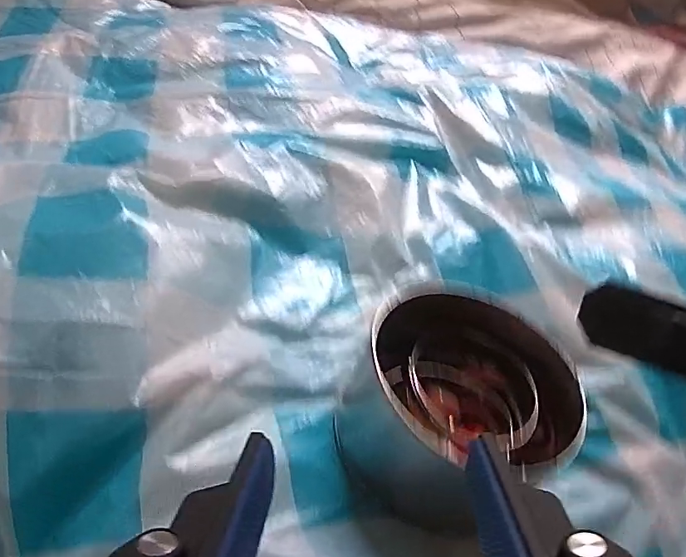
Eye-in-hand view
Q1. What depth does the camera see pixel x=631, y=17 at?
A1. 1.069 m

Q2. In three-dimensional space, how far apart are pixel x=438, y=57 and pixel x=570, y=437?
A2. 0.479 m

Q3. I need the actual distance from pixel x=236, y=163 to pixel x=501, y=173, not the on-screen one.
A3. 0.215 m

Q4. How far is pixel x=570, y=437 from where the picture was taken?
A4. 0.182 m

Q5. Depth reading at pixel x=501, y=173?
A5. 0.389 m

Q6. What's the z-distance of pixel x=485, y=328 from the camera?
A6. 0.236 m

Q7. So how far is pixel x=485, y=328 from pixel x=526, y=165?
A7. 0.221 m

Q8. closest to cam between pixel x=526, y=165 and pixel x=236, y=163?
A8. pixel x=236, y=163

